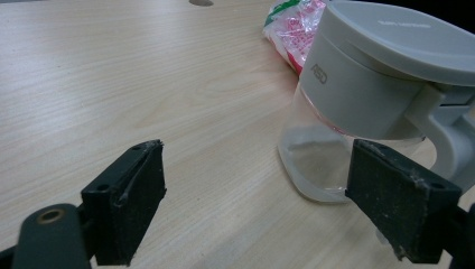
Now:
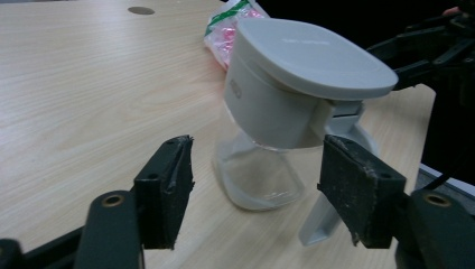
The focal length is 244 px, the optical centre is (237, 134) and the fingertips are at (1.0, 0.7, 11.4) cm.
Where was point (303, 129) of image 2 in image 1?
[396, 118]
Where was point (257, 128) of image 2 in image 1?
[342, 115]
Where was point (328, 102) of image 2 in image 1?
[436, 89]
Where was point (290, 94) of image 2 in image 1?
[390, 79]
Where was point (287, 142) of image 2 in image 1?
[374, 132]
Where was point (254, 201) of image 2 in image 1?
[322, 192]
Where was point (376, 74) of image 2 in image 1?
out of view
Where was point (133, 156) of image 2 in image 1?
[201, 139]
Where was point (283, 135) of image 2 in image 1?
[372, 123]
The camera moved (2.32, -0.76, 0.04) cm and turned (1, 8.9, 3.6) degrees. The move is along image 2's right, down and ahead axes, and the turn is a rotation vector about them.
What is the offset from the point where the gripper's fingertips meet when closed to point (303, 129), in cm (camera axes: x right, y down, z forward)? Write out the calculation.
In image 1: (396, 118)
Lens distortion: small
Without the rotation = (396, 118) rotated by (-1, -8.9, -3.6) degrees = (345, 115)
Shift in x = 345 - 303 = 42 px
Pixels from centre = 345 - 237 = 108 px
Depth = (focal length × move right - pixels from centre × move ahead) / shift = (244 × 2.32 - 108 × 0.04) / 42 = (566.08 - 4.32) / 42 = 561.76 / 42 = 13.4 cm
Right of the camera = (x - centre x) × depth / focal length = (303 - 237) × 13.4 / 244 = 3.6 cm
Down from the camera = (y - centre y) × depth / focal length = (129 - 134) × 13.4 / 244 = -0.3 cm
Offset = (right, down, depth) - fingertips = (3.6, -0.3, 13.4) - (1.0, 0.7, 11.4) = (2.6, -1.0, 2.0) cm
Between the fingers? no
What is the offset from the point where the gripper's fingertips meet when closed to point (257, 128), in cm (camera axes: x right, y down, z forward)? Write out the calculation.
In image 1: (342, 115)
Lens distortion: small
Without the rotation = (342, 115) rotated by (-1, -8.9, -3.6) degrees = (298, 115)
Shift in x = 298 - 257 = 41 px
Pixels from centre = 298 - 237 = 61 px
Depth = (focal length × move right - pixels from centre × move ahead) / shift = (244 × 2.32 - 61 × 0.04) / 41 = (566.08 - 2.44) / 41 = 563.64 / 41 = 13.7 cm
Right of the camera = (x - centre x) × depth / focal length = (257 - 237) × 13.7 / 244 = 1.1 cm
Down from the camera = (y - centre y) × depth / focal length = (128 - 134) × 13.7 / 244 = -0.3 cm
Offset = (right, down, depth) - fingertips = (1.1, -0.3, 13.7) - (1.0, 0.7, 11.4) = (0.1, -1.0, 2.3) cm
Between the fingers? no
